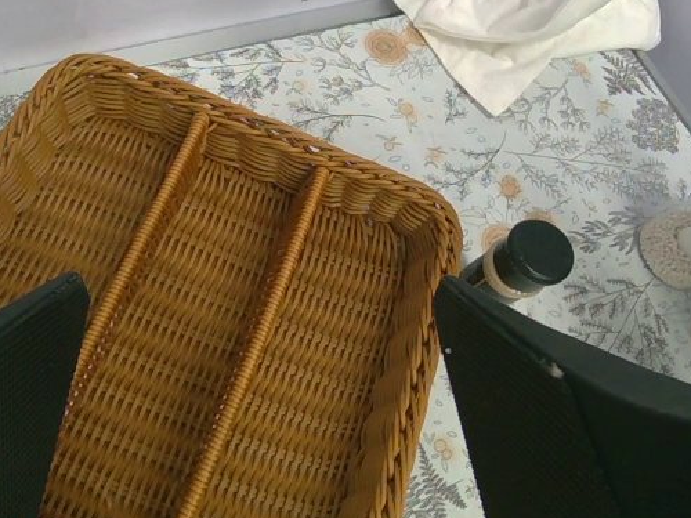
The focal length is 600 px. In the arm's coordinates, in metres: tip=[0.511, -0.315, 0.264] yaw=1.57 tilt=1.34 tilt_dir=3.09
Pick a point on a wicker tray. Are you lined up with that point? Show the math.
Wicker tray: at (401, 329)
Going straight down, the gripper lands at: (191, 414)
Offset right in the image ≈ 0.134 m
Offset up in the image ≈ 0.055 m
Image right, in the arm's axes = (cos(yaw), sin(yaw)) = (cos(1.57), sin(1.57)) = (0.001, 1.000)
Image up, in the arm's axes = (-sin(yaw), cos(yaw)) = (-1.000, 0.001)
Move = offset right * image right + offset up * image up = 0.134 * (0.001, 1.000) + 0.055 * (-1.000, 0.001) = (-0.055, 0.134) m
New position = tip + move = (0.511, -0.315) + (-0.055, 0.134) = (0.456, -0.181) m
Length of the move = sqrt((-0.055)^2 + 0.134^2) = 0.145 m
Lined up (within 0.02 m)? 0.145 >= 0.02, so no
